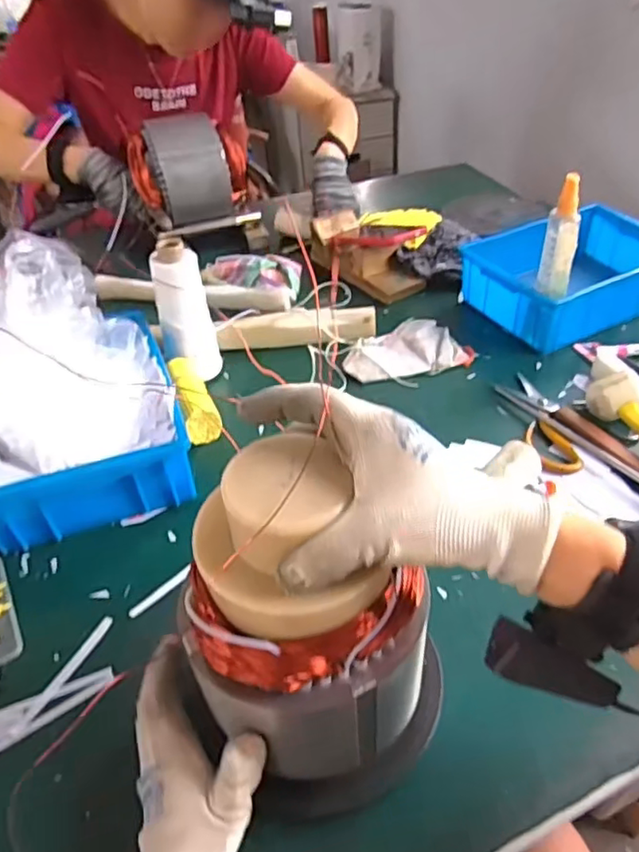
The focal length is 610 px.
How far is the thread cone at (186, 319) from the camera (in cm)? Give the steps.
Edges: (173, 238), (204, 382)
Physical size ≈ 18.1 cm
Size in pixels = √((204 − 173)² + (382 − 238)²) = 147 px
Distance = focal length × physical size / size in pixels = 610 × 18.1 / 147 = 75.1 cm
